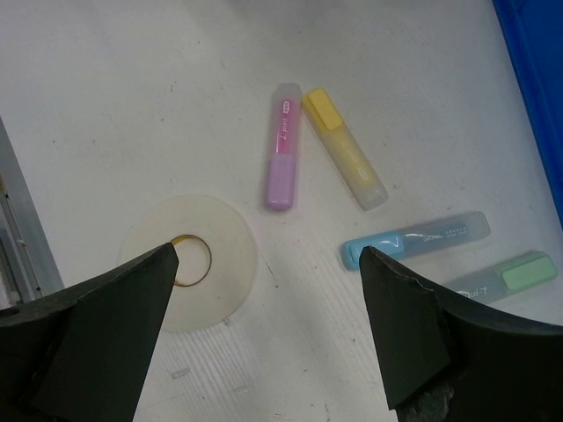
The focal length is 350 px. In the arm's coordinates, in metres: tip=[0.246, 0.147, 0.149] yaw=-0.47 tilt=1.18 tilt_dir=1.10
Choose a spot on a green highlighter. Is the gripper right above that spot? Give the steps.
Green highlighter: at (501, 277)
Going straight down, the gripper lands at: (275, 284)
Gap right in the picture ≈ 0.173 m
Gap up in the picture ≈ 0.004 m
Picture right, in the arm's axes = (cos(yaw), sin(yaw)) = (cos(-0.47), sin(-0.47)) = (0.892, -0.453)
Picture up, in the arm's axes = (-sin(yaw), cos(yaw)) = (0.453, 0.892)
Move = gap right × picture right + gap up × picture up = 0.173 × (0.892, -0.453) + 0.004 × (0.453, 0.892) = (0.156, -0.075) m
New position = tip + move = (0.246, 0.147) + (0.156, -0.075) = (0.402, 0.072) m
Length of the move = √(0.156² + (-0.075)²) = 0.173 m
Lined up (within 0.02 m)? 0.173 ≥ 0.02, so no
